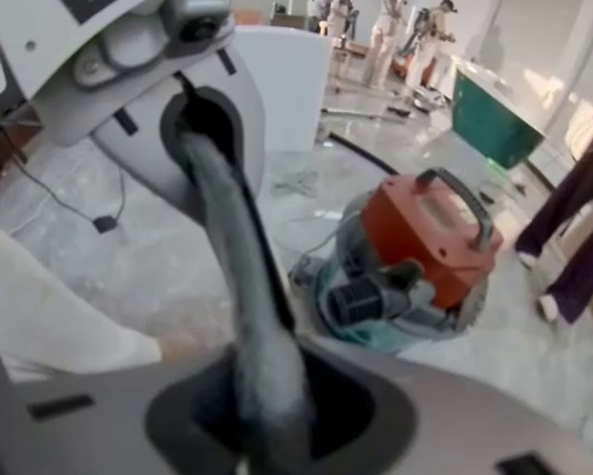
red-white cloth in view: False.
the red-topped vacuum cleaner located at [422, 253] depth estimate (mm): 231
